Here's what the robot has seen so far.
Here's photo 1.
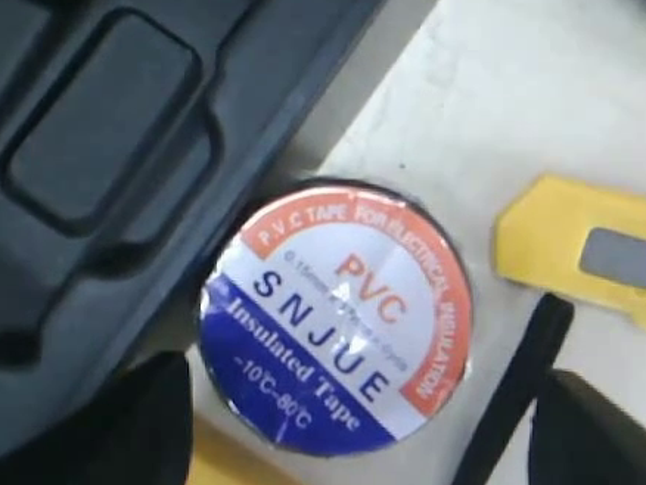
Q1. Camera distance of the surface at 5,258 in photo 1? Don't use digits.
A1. fourteen centimetres

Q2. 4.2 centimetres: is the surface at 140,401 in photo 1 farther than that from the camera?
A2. yes

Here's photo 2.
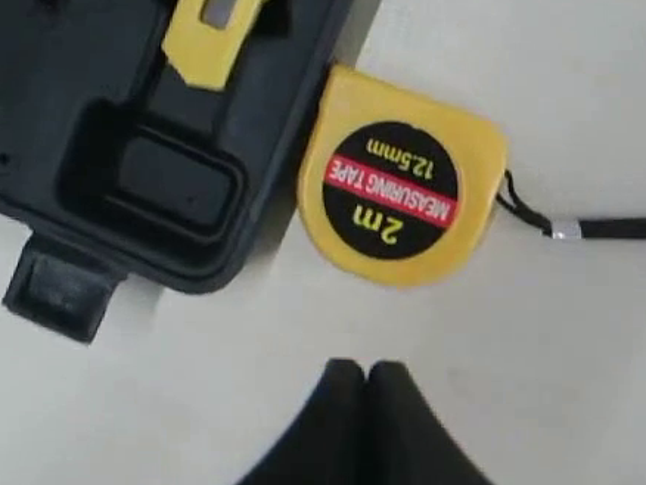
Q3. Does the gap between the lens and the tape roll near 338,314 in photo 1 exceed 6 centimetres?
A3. yes

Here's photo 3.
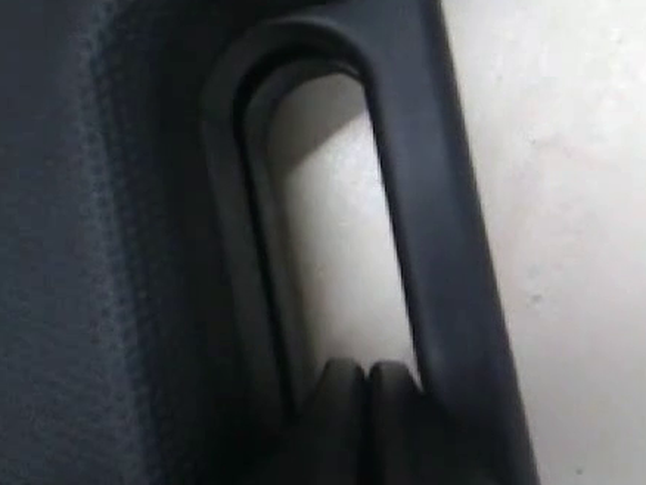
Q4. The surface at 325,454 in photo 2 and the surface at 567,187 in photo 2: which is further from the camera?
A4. the surface at 567,187 in photo 2

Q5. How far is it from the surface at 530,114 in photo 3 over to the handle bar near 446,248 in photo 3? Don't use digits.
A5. four centimetres

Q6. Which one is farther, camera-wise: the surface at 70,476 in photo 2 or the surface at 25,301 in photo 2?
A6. the surface at 70,476 in photo 2

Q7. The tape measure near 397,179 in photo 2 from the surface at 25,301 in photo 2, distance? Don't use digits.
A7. eleven centimetres

